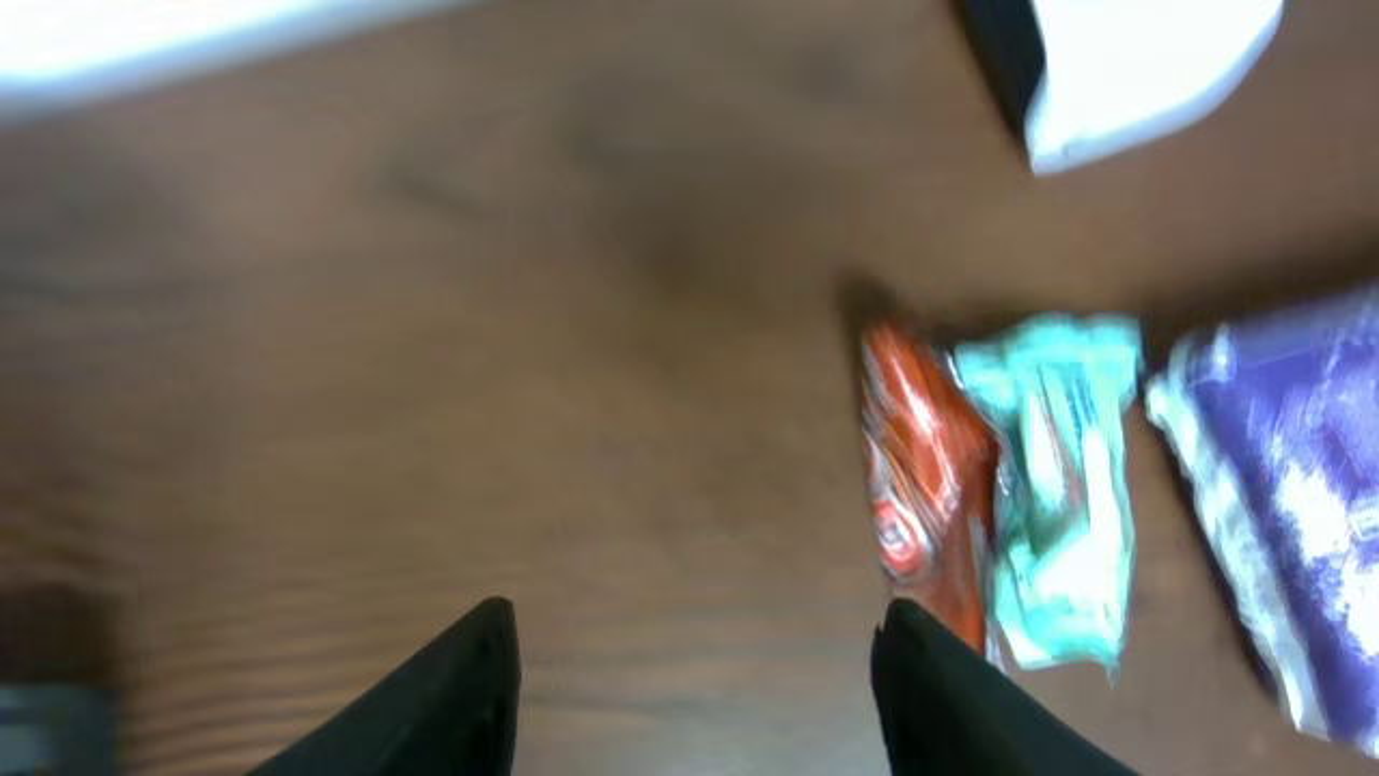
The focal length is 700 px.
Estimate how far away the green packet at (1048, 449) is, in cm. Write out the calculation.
Physical span ≈ 12.0 cm
Edge pixels: (1048, 317), (1048, 664)
Apparent span = 664 - 317 = 347 px
Depth = focal length × physical span / apparent span = 700 × 12.0 / 347 = 24.2 cm
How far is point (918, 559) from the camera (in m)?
0.26
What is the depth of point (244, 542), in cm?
29.8
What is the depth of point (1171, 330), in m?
0.28
